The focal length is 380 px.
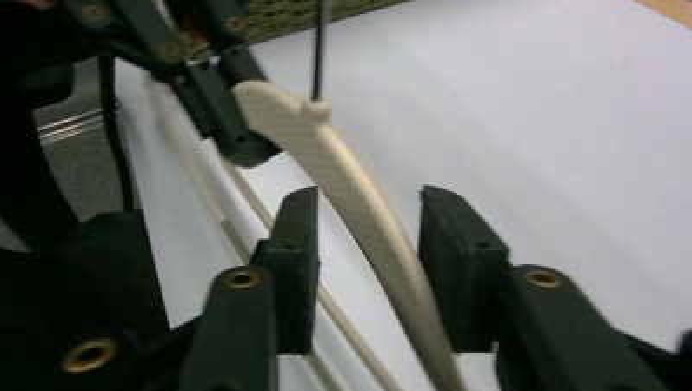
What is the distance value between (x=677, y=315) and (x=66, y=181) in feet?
4.12

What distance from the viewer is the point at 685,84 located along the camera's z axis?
1.019ft

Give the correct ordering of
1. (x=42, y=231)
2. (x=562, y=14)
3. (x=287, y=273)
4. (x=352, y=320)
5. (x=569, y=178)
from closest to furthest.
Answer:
(x=287, y=273), (x=352, y=320), (x=569, y=178), (x=562, y=14), (x=42, y=231)

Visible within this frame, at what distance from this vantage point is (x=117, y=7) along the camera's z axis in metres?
0.11

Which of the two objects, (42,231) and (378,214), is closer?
(378,214)

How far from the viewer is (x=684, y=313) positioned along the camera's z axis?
0.20m

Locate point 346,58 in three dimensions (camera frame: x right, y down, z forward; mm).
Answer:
(1, -122, 335)

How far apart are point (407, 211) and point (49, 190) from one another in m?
0.40

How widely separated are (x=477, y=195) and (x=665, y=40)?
0.874ft

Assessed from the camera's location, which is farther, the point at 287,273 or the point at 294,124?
the point at 294,124

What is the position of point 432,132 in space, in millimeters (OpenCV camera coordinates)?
(64, -46, 282)

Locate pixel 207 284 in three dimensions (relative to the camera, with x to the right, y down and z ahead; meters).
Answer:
(-0.078, 0.050, 0.213)

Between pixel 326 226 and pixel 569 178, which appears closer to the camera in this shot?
pixel 326 226

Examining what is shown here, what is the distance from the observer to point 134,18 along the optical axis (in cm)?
11.5

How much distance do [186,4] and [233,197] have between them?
0.13 meters

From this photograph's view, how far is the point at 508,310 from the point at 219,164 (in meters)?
0.23

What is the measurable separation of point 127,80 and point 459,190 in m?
0.29

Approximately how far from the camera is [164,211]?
24.3cm

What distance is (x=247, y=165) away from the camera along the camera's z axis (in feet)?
0.46

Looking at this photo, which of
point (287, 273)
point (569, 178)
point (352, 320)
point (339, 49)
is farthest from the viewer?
point (339, 49)

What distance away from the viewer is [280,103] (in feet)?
0.36

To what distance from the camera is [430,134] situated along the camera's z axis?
11.02 inches

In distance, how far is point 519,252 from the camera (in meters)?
0.22
